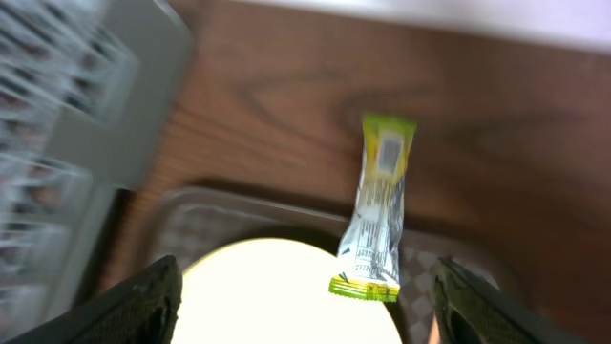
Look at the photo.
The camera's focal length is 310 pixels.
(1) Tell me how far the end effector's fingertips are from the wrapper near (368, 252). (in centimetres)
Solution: Approximately 12.3 centimetres.
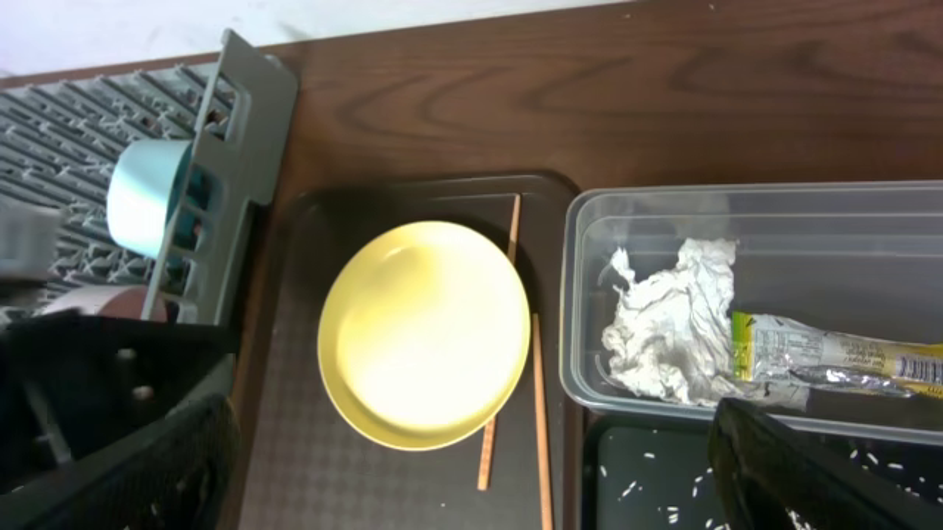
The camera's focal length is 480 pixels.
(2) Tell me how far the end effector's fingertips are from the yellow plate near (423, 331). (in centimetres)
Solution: Approximately 31.6 centimetres.
